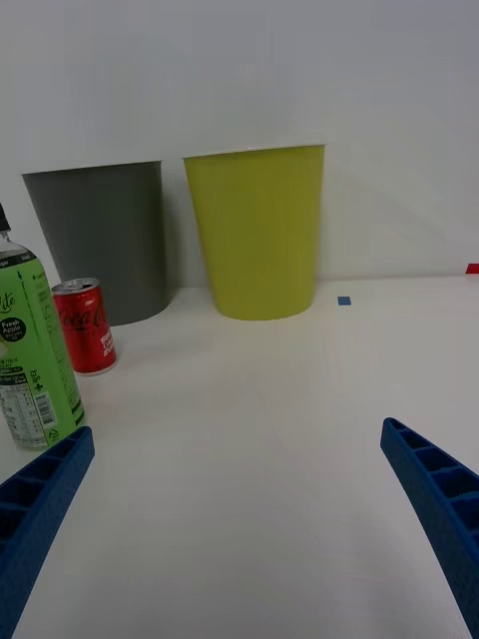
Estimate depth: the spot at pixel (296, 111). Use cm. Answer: 60.3
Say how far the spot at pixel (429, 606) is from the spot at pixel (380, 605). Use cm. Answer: 2.5
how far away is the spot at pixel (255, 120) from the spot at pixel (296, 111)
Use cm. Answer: 6.5
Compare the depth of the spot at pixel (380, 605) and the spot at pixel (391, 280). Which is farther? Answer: spot at pixel (391, 280)
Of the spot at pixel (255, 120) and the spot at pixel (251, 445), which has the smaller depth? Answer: spot at pixel (251, 445)
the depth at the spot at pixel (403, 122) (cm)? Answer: 59.4
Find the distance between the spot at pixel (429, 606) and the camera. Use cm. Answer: 20.4
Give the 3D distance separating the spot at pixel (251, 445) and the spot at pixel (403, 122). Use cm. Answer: 54.4
